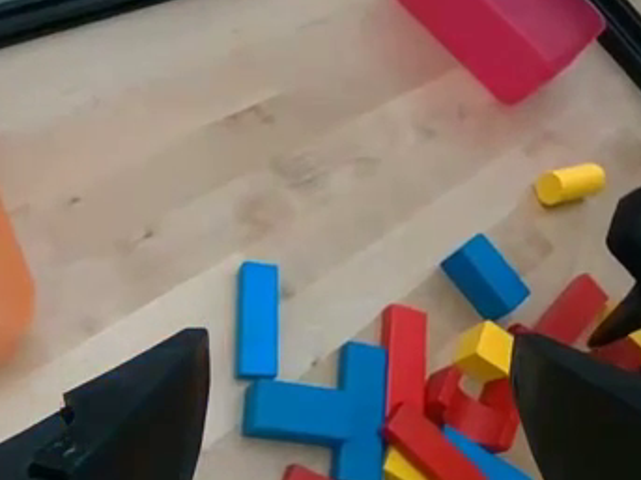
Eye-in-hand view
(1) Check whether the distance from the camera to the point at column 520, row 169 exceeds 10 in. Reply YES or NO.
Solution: YES
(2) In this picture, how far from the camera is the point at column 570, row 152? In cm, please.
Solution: approximately 60.2 cm
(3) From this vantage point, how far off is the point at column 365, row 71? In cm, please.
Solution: approximately 53.7 cm
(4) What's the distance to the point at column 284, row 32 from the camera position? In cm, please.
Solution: approximately 51.9 cm
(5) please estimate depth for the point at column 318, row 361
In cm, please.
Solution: approximately 40.5 cm
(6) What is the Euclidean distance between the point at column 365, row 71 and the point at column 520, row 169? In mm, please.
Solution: approximately 168 mm
